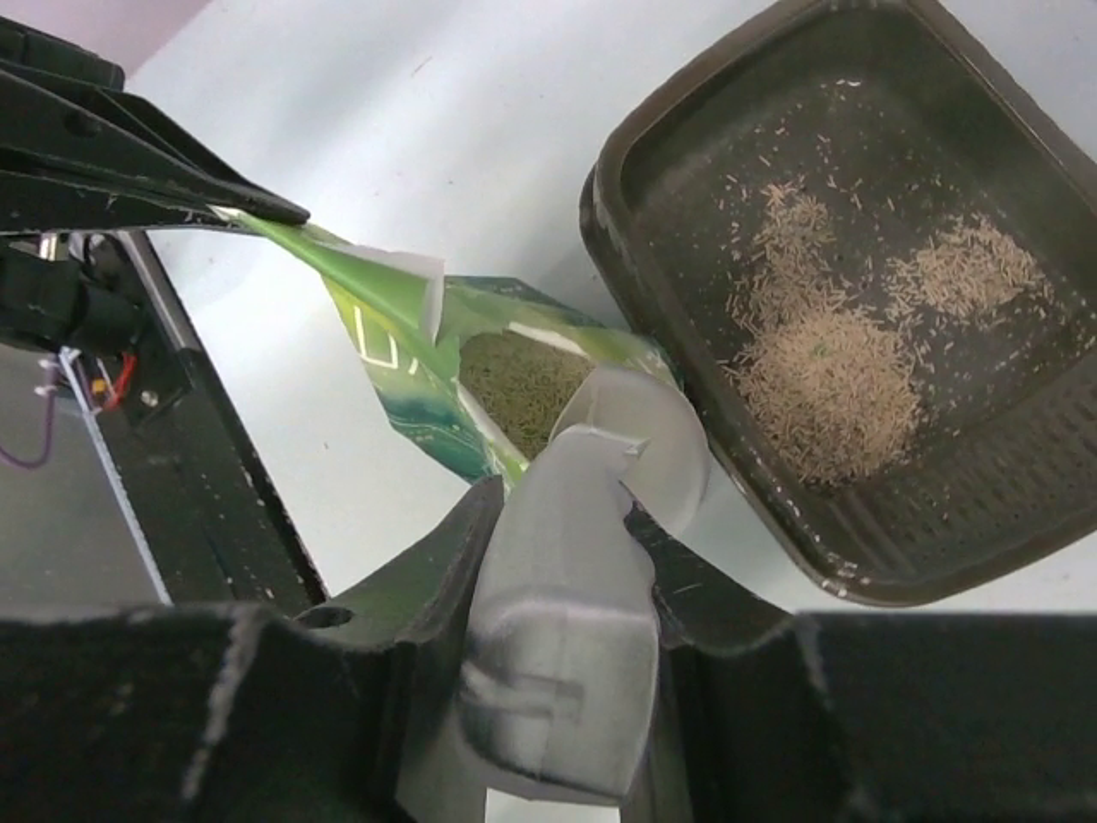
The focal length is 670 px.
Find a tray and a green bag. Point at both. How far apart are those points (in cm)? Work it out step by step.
Tray: at (875, 102), depth ≈ 47.3 cm
Green bag: at (408, 321), depth ≈ 24.1 cm
Difference in the image plane ≈ 33.9 cm
Depth difference = 47.3 - 24.1 = 23.2 cm
Distance = √(difference in the image plane² + depth difference²) = √(33.9² + 23.2²) = 41.1 cm
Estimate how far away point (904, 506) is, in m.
0.37
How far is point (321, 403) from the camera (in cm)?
57.4
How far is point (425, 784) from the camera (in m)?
0.07
